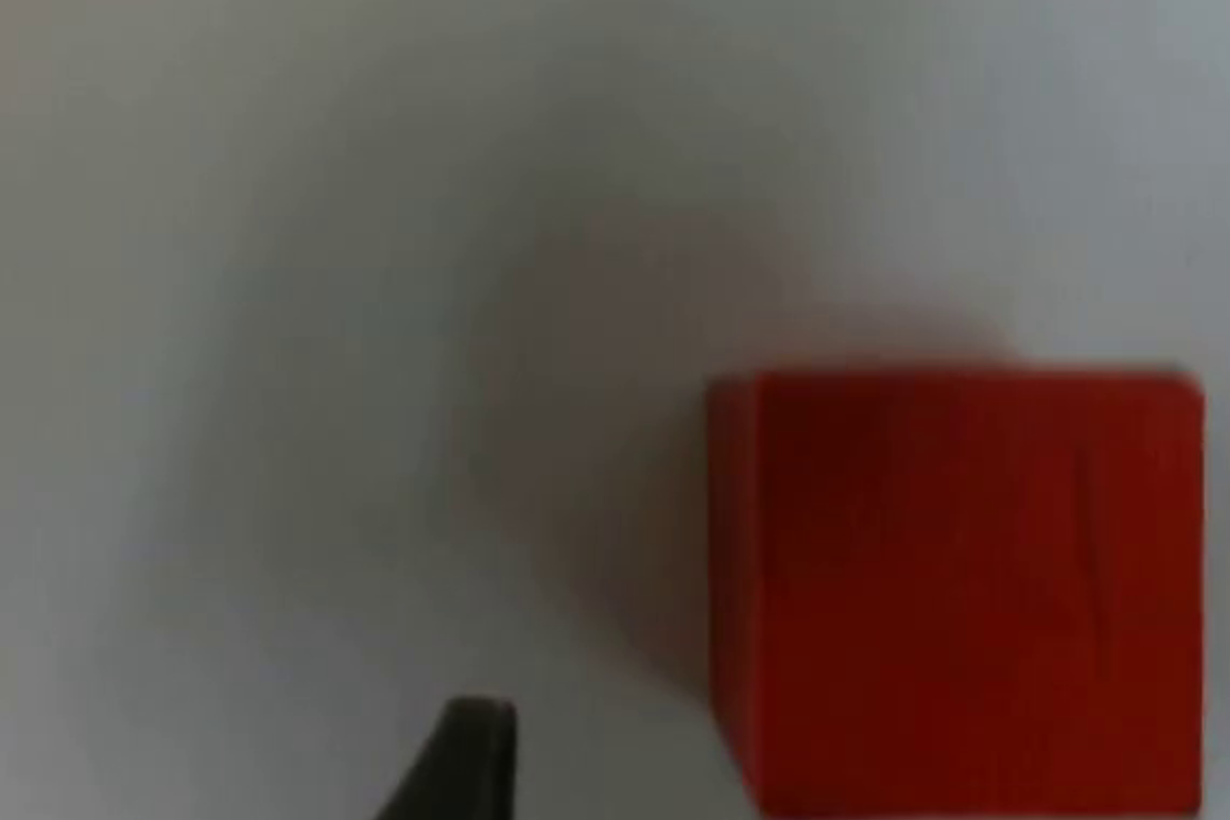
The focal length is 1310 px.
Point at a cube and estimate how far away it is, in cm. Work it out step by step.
Location: (959, 590)
Edges: (955, 367), (958, 818)
Size in the image = sqrt((958 - 955)^2 + (818 - 367)^2) = 451 px
Actual size ≈ 5.0 cm
Distance from the camera = focal length * actual size / size in the image = 1310 * 5.0 / 451 = 14.5 cm
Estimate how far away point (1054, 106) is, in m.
0.197
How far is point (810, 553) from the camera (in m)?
0.147
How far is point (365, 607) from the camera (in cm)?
19.6
